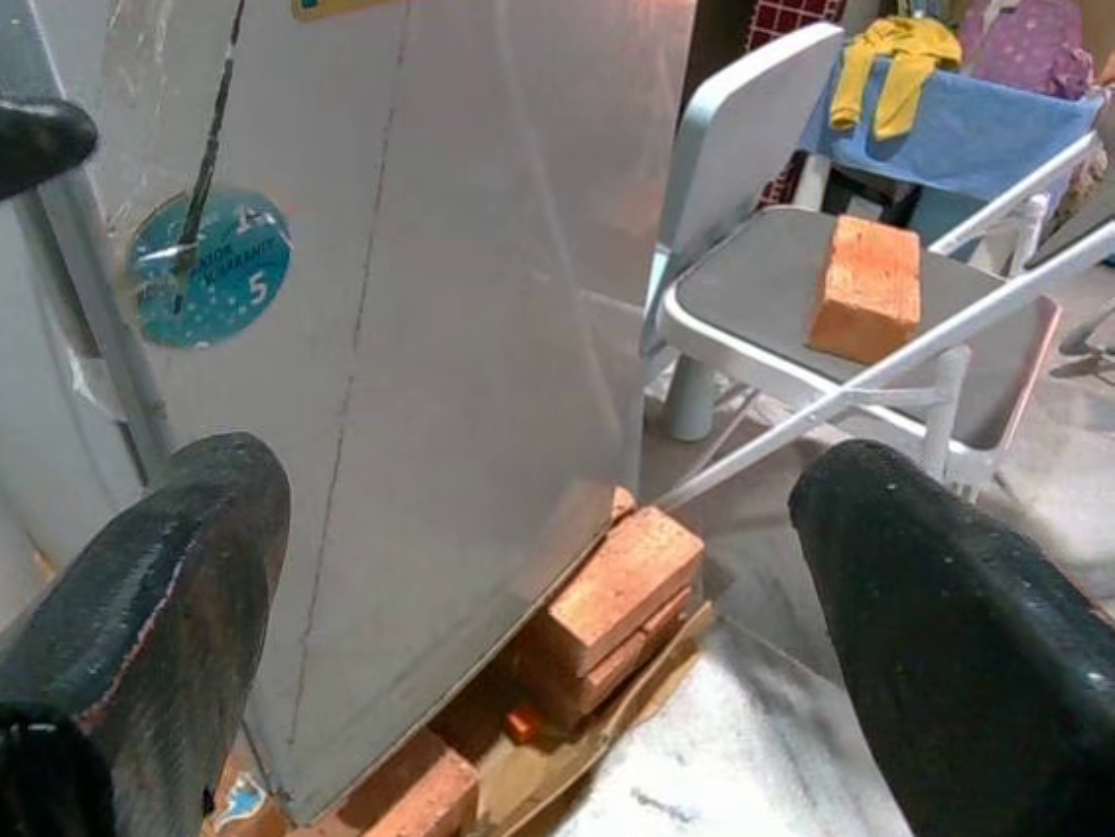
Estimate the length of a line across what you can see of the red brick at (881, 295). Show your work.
Physical size: about 9.4 cm
Opposite edges: (824, 281), (920, 305)
Size in the image = sqrt((920 - 824)^2 + (305 - 281)^2) = 99 px
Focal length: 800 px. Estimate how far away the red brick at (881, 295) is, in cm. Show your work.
Distance = focal length * physical size / size in the image = 800 * 9.4 / 99 = 76.0 cm
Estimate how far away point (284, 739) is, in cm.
53.1
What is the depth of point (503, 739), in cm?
86.7
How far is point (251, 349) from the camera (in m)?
0.351
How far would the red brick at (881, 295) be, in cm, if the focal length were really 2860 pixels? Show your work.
Distance = focal length * physical size / size in the image = 2860 * 9.4 / 99 = 271.6 cm
